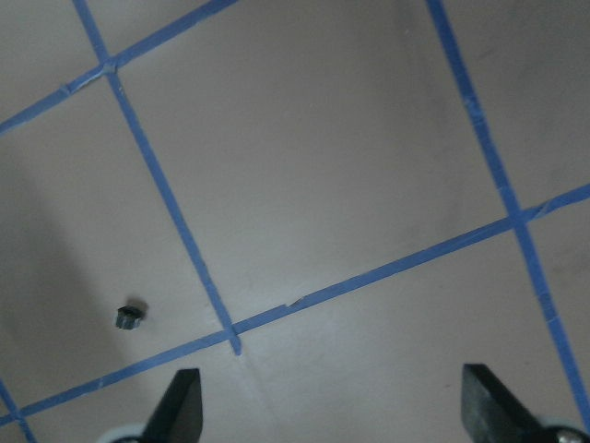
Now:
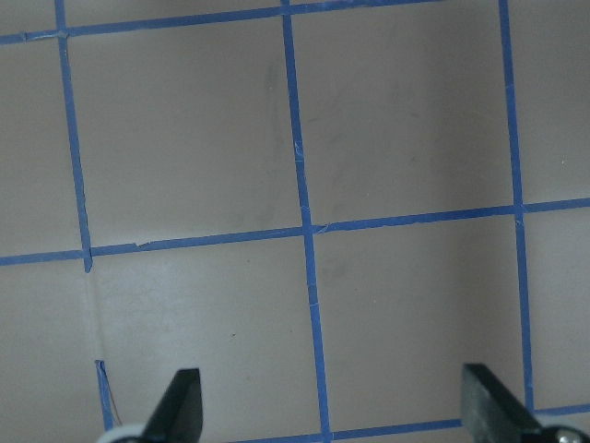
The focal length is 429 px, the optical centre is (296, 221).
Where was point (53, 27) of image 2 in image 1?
[96, 63]
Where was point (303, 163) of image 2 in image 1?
[484, 127]
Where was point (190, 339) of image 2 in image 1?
[392, 404]
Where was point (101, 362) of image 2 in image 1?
out of view
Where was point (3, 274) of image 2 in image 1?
[144, 381]
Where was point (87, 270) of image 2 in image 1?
[237, 353]
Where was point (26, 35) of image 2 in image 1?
[68, 87]
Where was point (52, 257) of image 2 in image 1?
[191, 348]
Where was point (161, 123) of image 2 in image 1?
[268, 138]
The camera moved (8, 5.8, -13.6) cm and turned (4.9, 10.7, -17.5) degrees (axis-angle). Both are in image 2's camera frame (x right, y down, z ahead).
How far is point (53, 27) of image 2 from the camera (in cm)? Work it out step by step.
Match in image 1: (96, 63)
Lens distortion: small
With the camera's turn undone = (96, 63) rotated by (-4.9, -10.7, 17.5) degrees = (57, 22)
Shift in y = 22 − 27 = -5 px, too small to triangulate
Depth by eye ≈ 46.1 cm
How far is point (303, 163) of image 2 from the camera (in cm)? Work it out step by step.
Match in image 1: (484, 127)
Lens distortion: small
With the camera's turn undone = (484, 127) rotated by (-4.9, -10.7, 17.5) degrees = (407, 214)
Shift in x = 407 − 303 = 104 px
Pixels from centre = 407 − 296 = 111 px
Depth = (focal length × move right − pixels from centre × move ahead) ÷ shift = (429 × 8 − 111 × (-13.6)) ÷ 104 = (3432 − (-1509.6)) ÷ 104 = 4941.6 ÷ 104 = 47.5 cm
